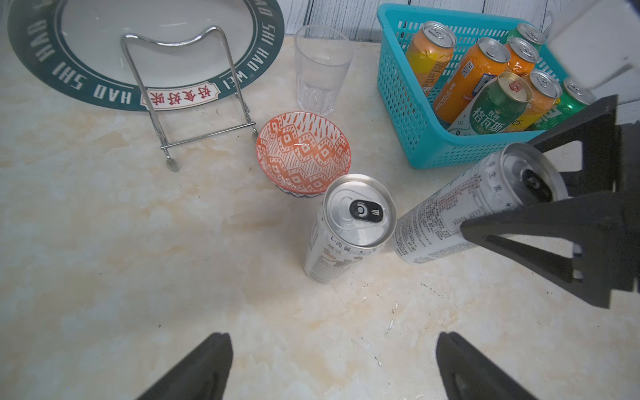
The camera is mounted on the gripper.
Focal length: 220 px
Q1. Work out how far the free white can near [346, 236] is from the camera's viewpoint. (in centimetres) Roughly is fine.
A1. Roughly 15 cm.

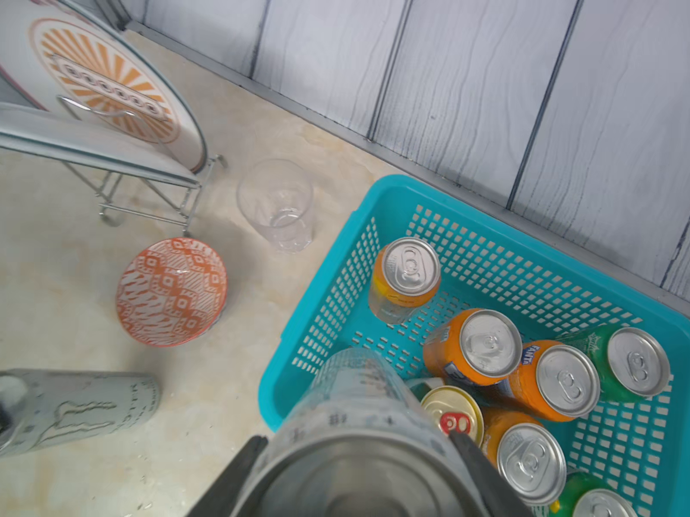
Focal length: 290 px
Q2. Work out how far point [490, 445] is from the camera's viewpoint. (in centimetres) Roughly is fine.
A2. Roughly 22 cm.

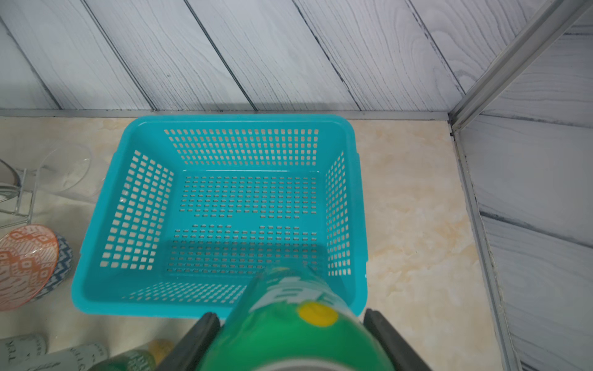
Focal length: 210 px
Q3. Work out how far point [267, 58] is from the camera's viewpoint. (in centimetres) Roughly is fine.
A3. Roughly 35 cm.

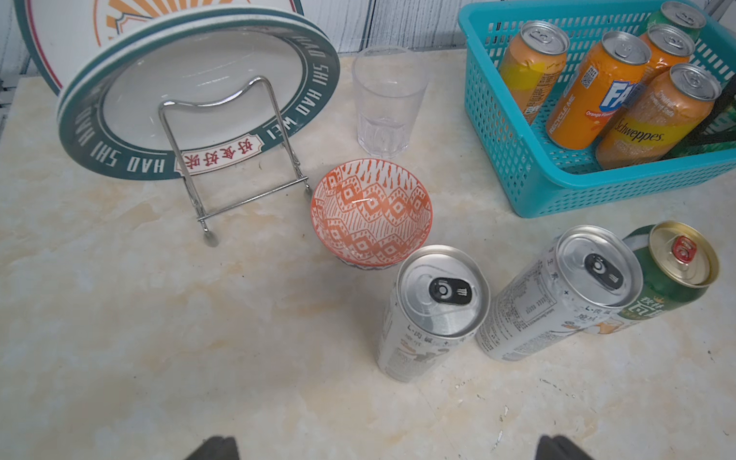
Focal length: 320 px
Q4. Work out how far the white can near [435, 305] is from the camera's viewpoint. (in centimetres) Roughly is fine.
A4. Roughly 18 cm.

